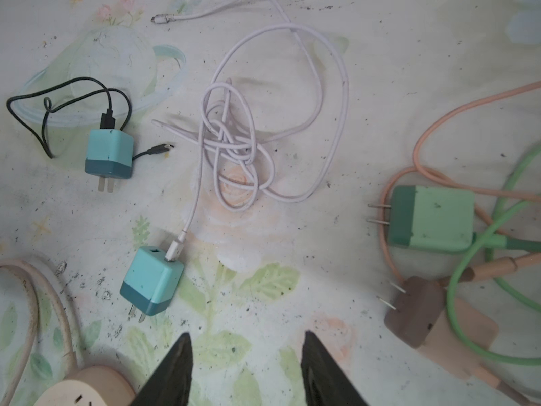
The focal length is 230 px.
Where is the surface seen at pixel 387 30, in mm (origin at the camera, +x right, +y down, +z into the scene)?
(109, -152, 236)

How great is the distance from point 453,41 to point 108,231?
1.229 feet

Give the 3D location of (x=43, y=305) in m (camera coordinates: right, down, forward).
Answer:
(-0.253, 0.106, 0.222)

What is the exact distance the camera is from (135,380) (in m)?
0.194

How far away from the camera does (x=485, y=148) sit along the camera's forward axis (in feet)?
0.657

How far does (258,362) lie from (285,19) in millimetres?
317

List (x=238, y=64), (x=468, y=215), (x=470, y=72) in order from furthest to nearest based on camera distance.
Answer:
(x=238, y=64), (x=470, y=72), (x=468, y=215)

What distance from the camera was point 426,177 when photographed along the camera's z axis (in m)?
0.189

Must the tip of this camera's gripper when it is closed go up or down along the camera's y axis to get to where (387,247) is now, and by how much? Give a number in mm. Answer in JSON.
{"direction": "up", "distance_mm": 21}

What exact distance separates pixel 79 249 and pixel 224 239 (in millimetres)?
170

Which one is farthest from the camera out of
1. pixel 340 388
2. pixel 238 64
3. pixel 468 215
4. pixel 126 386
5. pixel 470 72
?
pixel 238 64

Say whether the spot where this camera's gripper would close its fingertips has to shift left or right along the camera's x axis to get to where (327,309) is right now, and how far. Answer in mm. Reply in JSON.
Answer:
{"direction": "right", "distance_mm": 55}

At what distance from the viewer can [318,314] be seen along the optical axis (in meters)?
0.188

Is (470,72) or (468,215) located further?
(470,72)

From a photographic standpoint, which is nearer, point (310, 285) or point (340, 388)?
point (340, 388)

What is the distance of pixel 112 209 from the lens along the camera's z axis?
0.237m

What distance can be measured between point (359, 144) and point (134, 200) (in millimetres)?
234

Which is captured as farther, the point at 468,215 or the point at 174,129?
the point at 174,129

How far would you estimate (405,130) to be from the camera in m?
0.212

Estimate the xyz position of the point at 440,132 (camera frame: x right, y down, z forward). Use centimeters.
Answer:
(13.9, -5.4, 20.8)

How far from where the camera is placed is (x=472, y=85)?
213mm

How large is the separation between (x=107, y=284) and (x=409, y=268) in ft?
0.923

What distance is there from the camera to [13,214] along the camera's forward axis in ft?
0.837

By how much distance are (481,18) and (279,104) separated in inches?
7.20

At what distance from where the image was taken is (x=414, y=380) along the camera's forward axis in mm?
171

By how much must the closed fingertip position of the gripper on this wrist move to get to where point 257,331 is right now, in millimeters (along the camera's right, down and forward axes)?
(-3, 48, 98)

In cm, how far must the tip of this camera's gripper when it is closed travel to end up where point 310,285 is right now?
11.0
